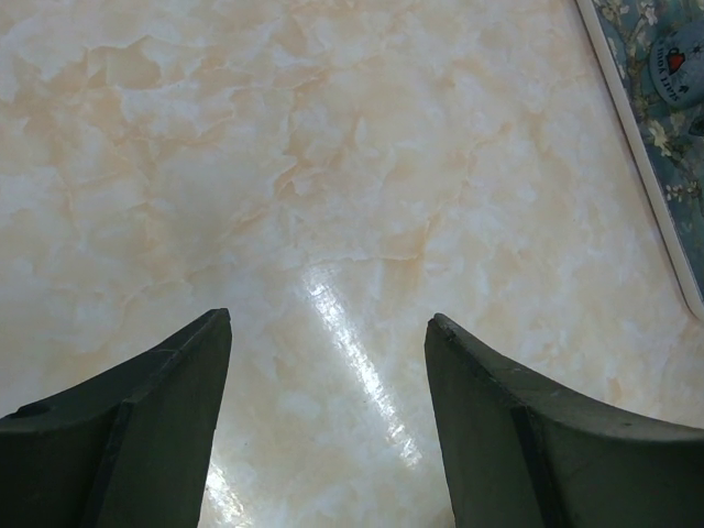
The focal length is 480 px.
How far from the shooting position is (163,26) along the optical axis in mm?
258

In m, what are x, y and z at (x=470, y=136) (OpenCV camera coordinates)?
(0.084, -0.091, 0.344)

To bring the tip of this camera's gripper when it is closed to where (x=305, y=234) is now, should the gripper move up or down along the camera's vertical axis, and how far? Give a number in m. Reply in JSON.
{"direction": "up", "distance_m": 0.037}

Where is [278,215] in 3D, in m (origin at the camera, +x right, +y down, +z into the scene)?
(-0.043, -0.028, 0.275)

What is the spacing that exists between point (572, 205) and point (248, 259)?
26.1cm

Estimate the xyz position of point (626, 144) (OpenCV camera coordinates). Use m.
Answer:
(0.234, -0.102, 0.418)

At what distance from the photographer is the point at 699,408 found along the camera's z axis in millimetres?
417

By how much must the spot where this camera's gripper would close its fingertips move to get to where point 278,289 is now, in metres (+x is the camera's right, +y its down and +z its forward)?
(-0.033, -0.005, 0.121)

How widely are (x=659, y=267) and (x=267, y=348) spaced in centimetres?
34.6

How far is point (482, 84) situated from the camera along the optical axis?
1.165ft

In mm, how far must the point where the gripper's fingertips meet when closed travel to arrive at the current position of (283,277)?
127

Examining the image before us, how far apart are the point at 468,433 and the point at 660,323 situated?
0.380 metres

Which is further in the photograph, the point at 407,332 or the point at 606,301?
the point at 606,301

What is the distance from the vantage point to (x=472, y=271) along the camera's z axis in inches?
13.01

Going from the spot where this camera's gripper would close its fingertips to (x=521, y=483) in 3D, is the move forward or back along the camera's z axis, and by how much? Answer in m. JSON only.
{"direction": "back", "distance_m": 0.070}

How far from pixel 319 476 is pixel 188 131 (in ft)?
0.679

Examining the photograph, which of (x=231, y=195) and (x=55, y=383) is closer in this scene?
(x=55, y=383)

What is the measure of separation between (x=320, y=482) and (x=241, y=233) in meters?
0.147

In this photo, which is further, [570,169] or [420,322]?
[570,169]

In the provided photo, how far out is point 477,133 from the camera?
1.139ft

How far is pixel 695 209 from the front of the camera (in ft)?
1.447

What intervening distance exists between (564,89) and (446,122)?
0.421 feet

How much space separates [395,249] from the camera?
12.04 inches

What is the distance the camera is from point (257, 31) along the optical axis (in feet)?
0.927

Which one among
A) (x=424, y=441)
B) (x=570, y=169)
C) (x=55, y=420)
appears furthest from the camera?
(x=570, y=169)

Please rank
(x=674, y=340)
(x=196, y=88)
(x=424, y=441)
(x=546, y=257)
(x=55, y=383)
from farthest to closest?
(x=674, y=340) > (x=546, y=257) > (x=424, y=441) > (x=196, y=88) > (x=55, y=383)

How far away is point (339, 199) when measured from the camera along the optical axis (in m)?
0.293
